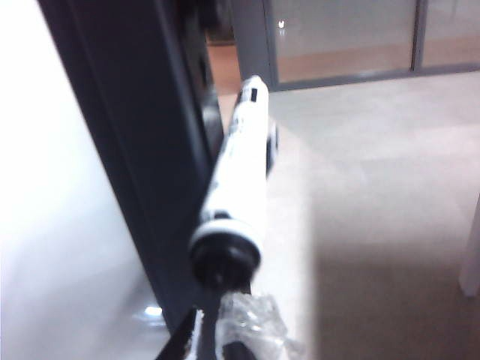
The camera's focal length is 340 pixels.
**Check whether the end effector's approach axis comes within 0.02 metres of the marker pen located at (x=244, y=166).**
No.

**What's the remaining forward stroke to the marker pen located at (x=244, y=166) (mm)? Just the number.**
17

